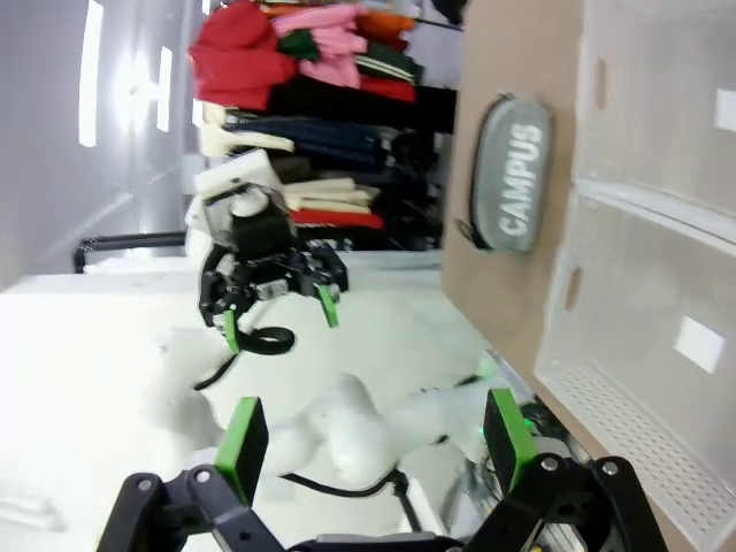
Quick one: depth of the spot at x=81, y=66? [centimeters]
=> It's roughly 202.5 cm from the lens.
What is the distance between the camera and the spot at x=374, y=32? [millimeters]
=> It's 1487 mm away.
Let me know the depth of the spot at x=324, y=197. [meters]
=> Maybe 1.773 m.
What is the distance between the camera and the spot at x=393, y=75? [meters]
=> I'd estimate 1.514 m.
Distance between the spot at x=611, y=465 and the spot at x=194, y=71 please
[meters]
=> Roughly 1.802 m.
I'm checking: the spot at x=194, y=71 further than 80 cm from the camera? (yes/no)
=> yes
